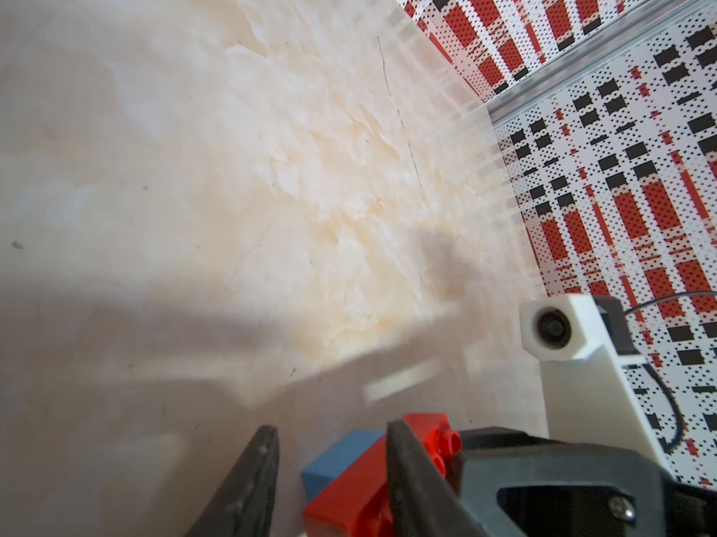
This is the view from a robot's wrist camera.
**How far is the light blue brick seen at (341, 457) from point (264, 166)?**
About 121 mm.

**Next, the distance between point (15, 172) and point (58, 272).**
About 27 mm.

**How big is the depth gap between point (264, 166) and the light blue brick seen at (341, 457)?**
About 22 mm.

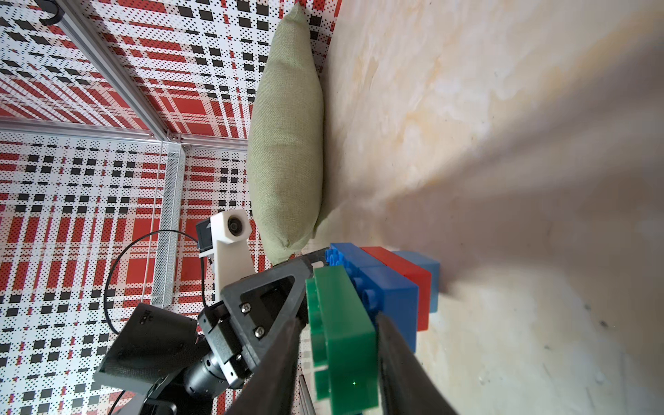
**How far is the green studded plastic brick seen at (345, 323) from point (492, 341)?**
About 87 mm.

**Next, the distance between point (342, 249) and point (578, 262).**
About 124 mm.

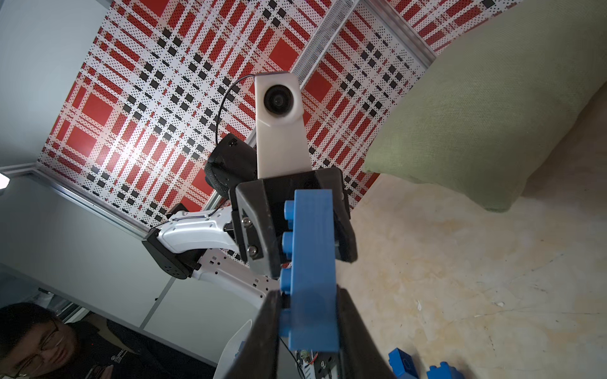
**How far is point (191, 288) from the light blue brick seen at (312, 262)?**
About 975 mm.

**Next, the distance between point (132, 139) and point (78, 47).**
About 262 mm.

